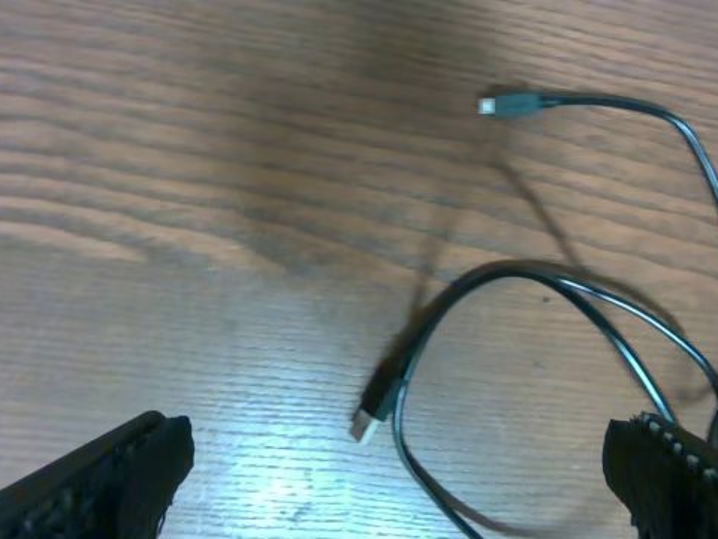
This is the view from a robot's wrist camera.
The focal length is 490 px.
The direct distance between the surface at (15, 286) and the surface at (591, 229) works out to 26 cm.
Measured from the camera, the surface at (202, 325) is 22 cm away.
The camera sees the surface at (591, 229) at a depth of 23 cm.
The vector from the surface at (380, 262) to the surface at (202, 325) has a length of 8 cm.
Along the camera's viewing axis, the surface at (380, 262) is 23 cm out.
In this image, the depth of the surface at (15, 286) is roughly 22 cm.
